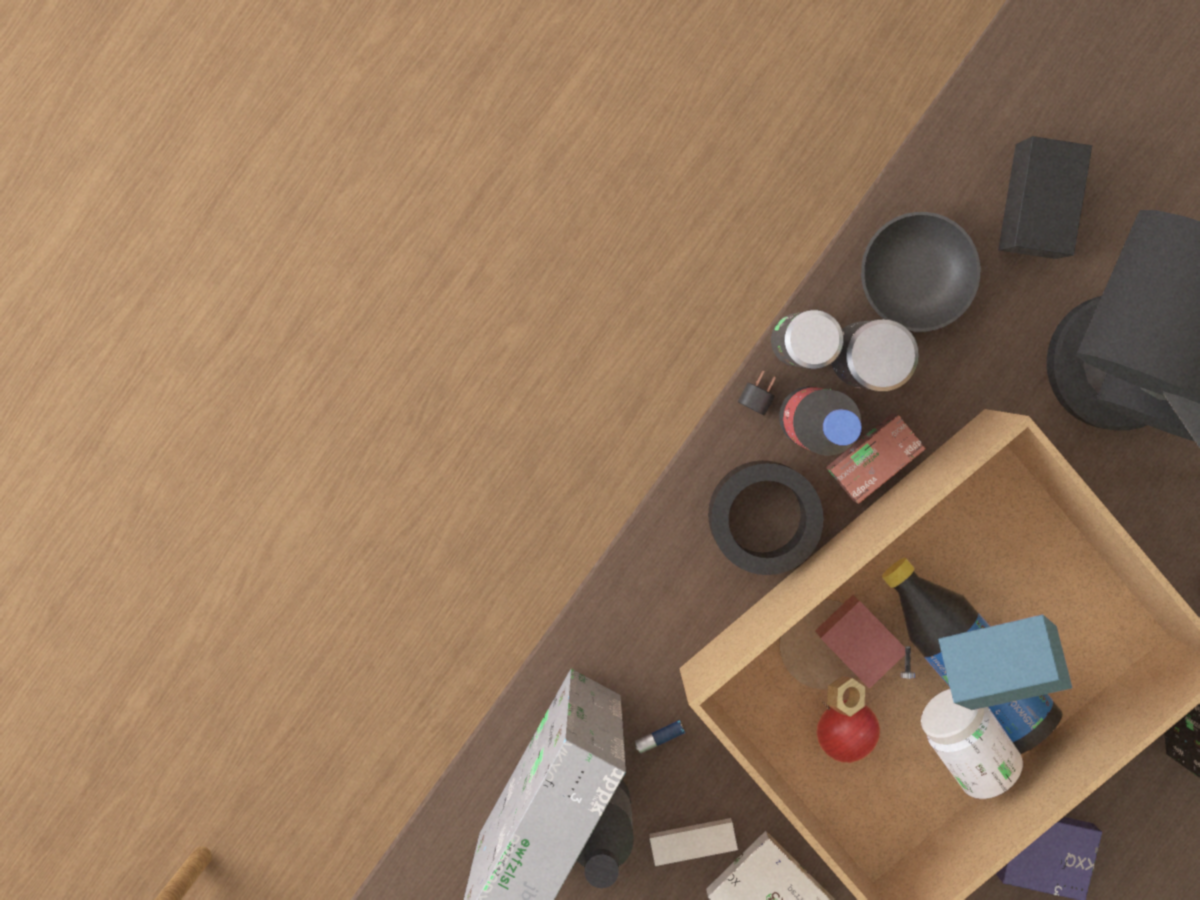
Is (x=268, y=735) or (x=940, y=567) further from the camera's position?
(x=268, y=735)

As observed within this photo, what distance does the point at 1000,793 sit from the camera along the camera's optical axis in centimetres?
159.1

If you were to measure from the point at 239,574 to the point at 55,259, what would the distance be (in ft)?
1.680

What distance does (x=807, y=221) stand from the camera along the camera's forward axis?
2.349 metres

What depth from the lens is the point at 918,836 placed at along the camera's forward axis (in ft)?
5.547

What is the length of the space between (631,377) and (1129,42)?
0.911 meters

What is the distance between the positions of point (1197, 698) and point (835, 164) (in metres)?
1.061

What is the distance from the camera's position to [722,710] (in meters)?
1.666

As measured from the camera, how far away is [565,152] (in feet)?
7.686

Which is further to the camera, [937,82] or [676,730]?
[937,82]

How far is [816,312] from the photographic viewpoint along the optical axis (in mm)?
1530

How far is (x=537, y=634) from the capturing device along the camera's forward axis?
7.824ft

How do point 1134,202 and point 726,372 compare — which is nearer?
point 1134,202

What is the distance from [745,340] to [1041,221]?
80.1 centimetres

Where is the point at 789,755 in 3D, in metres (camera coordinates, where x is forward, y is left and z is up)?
(1.686, -0.191, -0.308)

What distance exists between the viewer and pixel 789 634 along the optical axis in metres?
1.674

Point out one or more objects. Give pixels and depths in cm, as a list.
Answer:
- bowl (920, 271): 165.5 cm
- battery (659, 736): 167.3 cm

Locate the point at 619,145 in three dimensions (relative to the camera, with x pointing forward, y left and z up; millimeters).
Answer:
(2342, -27, 426)
